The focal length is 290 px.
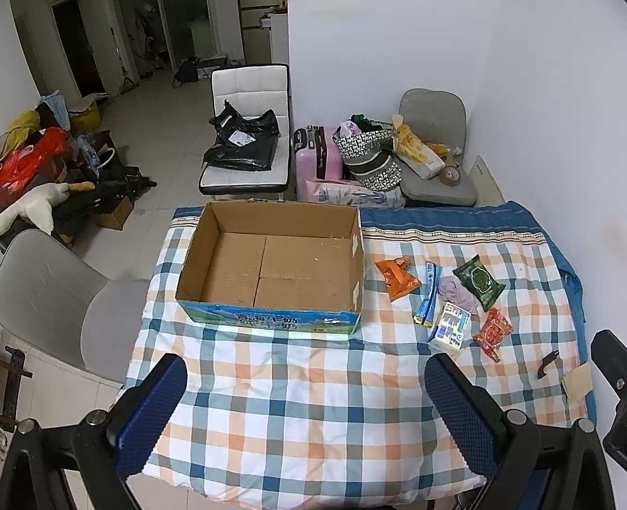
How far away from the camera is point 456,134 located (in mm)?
1348

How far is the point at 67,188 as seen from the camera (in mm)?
1231

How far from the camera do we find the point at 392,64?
1169 mm

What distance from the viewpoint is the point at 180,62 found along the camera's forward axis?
3405 millimetres

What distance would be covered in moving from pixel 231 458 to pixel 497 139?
1.517 m

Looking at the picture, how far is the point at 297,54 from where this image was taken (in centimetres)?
117.4

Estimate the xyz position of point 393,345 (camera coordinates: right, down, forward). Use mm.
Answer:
(164, 182, 550)

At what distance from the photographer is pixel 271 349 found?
0.526 meters

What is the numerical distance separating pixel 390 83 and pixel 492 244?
1018mm

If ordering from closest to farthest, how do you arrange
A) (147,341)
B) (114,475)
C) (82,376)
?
(114,475) → (147,341) → (82,376)

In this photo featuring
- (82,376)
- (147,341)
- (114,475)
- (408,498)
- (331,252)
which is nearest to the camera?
(114,475)

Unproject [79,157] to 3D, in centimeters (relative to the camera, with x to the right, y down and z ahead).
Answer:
(-174.7, -76.7, 156.8)

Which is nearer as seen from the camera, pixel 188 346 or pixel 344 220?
pixel 188 346

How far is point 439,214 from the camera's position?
763mm

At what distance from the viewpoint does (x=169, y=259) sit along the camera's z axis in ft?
2.172

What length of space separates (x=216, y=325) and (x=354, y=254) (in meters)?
0.329

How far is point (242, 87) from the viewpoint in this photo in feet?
4.214

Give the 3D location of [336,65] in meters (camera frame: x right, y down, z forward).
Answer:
(0.119, -0.938, 1.214)

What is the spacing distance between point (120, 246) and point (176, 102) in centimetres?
215.6

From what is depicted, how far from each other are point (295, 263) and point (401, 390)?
35.7 cm

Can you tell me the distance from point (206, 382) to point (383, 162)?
1205 mm

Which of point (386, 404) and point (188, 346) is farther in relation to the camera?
point (188, 346)

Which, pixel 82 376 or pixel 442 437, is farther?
pixel 82 376
